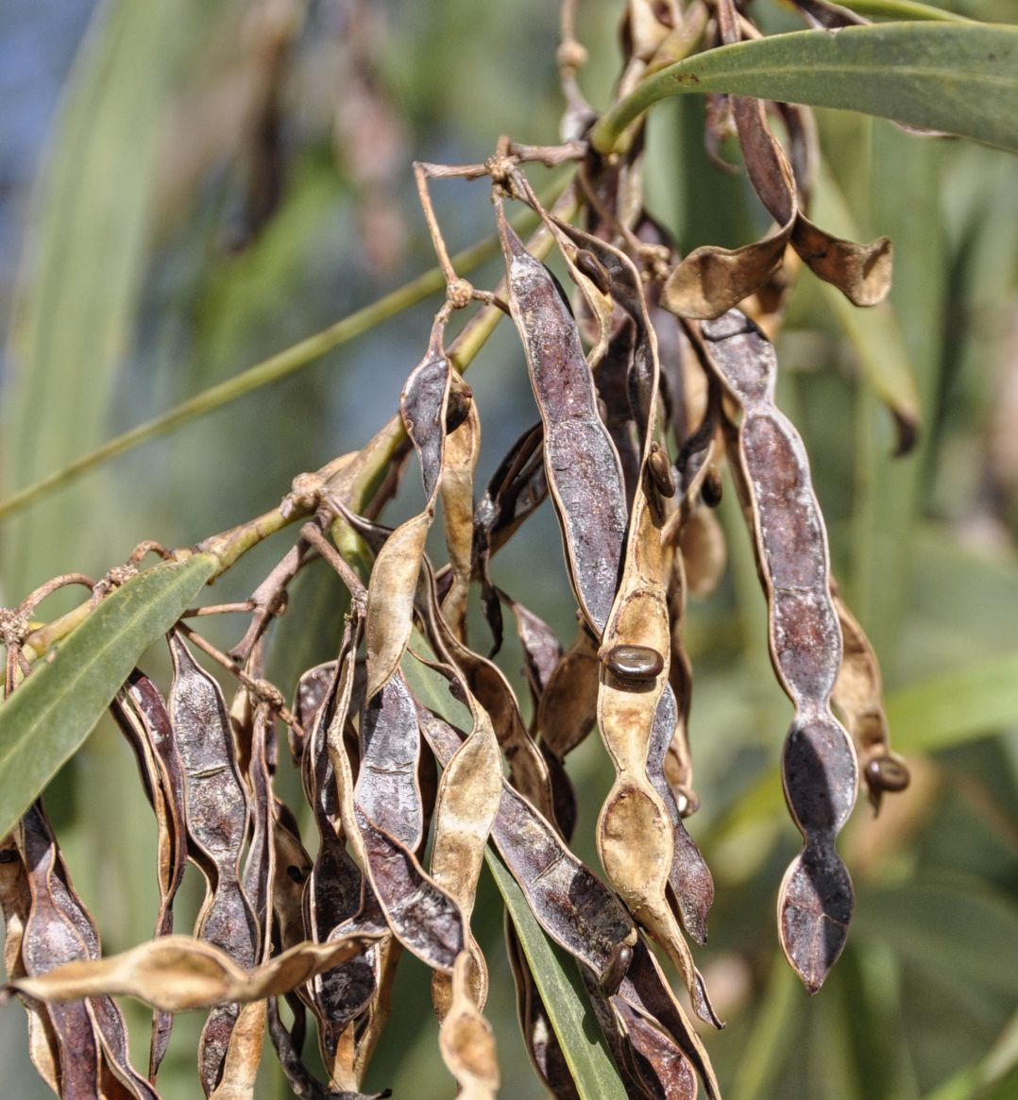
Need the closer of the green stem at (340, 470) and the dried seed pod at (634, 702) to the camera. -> The dried seed pod.
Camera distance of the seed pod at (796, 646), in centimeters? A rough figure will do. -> 20 cm.
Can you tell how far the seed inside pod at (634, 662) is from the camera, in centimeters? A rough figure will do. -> 18 cm.
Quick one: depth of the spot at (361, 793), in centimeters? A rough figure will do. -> 18 cm.
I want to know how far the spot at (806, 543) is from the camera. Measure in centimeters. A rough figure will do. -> 20 cm.
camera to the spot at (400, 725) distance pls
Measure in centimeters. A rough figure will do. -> 18 cm.
